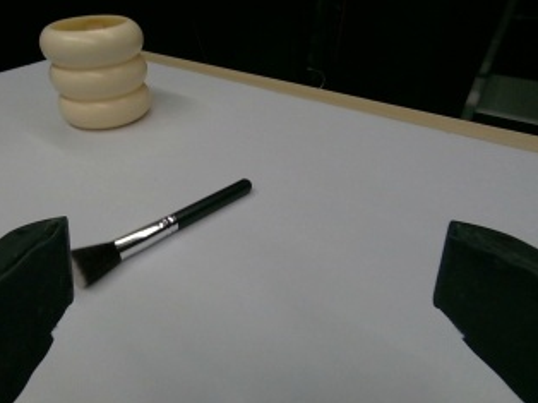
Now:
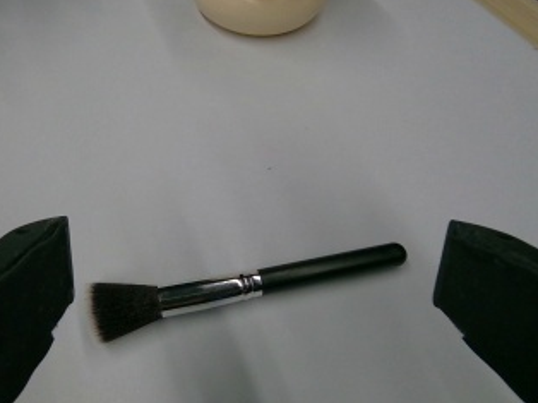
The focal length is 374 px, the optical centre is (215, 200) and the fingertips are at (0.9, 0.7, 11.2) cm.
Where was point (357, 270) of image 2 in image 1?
[226, 198]
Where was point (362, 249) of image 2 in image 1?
[226, 187]
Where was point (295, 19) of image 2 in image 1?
[136, 111]
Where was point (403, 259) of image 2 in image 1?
[250, 186]
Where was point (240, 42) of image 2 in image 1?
[102, 133]
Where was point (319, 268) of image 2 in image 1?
[205, 202]
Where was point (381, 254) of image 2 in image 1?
[237, 186]
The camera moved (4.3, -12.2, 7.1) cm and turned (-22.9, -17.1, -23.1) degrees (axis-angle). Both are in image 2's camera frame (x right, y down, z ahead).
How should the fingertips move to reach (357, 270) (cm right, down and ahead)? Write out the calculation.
Match in image 1: (226, 198)
Lens distortion: small
With the camera's turn undone = (226, 198) rotated by (22.9, 17.1, 23.1) degrees = (380, 68)
Parallax in y = 68 − 270 = -202 px
Pixels from centre = 68 − 200 = -132 px
Depth = (focal length × move down − pixels from centre × move ahead) ÷ parallax = (374 × (-12.2) − (-132) × 7.1) ÷ (-202) = (-4562.8 − (-937.2)) ÷ (-202) = -3625.6 ÷ (-202) = 17.9 cm
Right of the camera = (x − centre x) × depth ÷ focal length = (357 − 215) × 17.9 ÷ 374 = 6.8 cm
Down from the camera = (y − centre y) × depth ÷ focal length = (270 − 200) × 17.9 ÷ 374 = 3.4 cm
From the fingertips = (right, down, depth) − fingertips = (6.8, 3.4, 17.9) − (0.9, 0.7, 11.2) = (5.9, 2.7, 6.7) cm
Between the fingers? no
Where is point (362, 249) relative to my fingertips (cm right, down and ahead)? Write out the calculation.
Match in image 1: (226, 187)
Lens distortion: small
With the camera's turn undone = (226, 187) rotated by (22.9, 17.1, 23.1) degrees = (386, 56)
Parallax in y = 56 − 249 = -193 px
Pixels from centre = 56 − 200 = -144 px
Depth = (focal length × move down − pixels from centre × move ahead) ÷ parallax = (374 × (-12.2) − (-144) × 7.1) ÷ (-193) = (-4562.8 − (-1022.4)) ÷ (-193) = -3540.4 ÷ (-193) = 18.3 cm
Right of the camera = (x − centre x) × depth ÷ focal length = (362 − 215) × 18.3 ÷ 374 = 7.2 cm
Down from the camera = (y − centre y) × depth ÷ focal length = (249 − 200) × 18.3 ÷ 374 = 2.4 cm
From the fingertips = (right, down, depth) − fingertips = (7.2, 2.4, 18.3) − (0.9, 0.7, 11.2) = (6.3, 1.7, 7.1) cm
Between the fingers? no
